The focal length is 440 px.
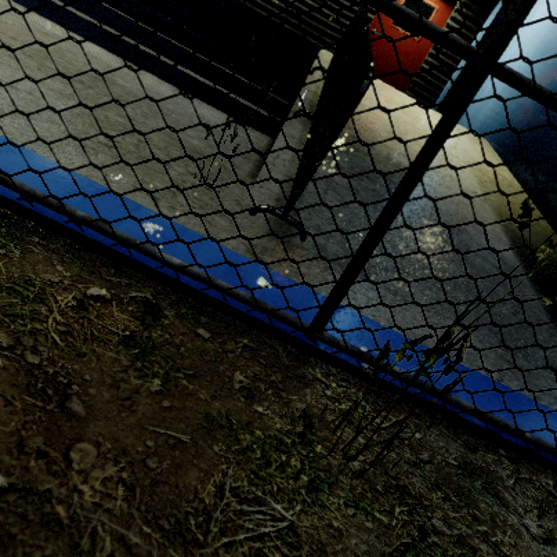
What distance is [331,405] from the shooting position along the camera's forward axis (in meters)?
1.46

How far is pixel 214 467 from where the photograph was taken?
1.03m

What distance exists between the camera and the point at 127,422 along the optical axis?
3.32ft

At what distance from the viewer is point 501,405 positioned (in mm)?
2028

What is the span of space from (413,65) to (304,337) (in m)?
10.7

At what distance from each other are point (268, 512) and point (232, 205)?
1.93 m

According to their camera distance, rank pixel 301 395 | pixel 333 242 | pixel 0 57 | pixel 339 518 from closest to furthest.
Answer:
pixel 339 518 < pixel 301 395 < pixel 333 242 < pixel 0 57

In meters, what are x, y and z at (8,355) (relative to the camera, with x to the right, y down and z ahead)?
(-0.62, 0.18, 1.00)

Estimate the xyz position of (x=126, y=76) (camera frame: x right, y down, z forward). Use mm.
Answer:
(-1683, -2236, 4783)

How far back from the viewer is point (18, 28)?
13.8 ft

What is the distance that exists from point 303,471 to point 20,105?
2.37 metres

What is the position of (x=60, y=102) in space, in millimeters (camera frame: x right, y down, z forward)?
(-1388, -1117, 2731)

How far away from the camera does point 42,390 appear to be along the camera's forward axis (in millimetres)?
967

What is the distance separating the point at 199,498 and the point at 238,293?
30.1 inches

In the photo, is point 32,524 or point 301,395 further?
point 301,395

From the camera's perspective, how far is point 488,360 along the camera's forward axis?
2.48 metres

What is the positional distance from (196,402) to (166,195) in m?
1.36

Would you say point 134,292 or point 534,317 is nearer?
point 134,292

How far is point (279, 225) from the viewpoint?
104 inches

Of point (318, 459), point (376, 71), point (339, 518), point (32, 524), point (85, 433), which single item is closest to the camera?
point (32, 524)

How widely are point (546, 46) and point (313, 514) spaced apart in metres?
9.46

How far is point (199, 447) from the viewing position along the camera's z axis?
1053mm

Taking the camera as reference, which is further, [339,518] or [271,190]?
[271,190]
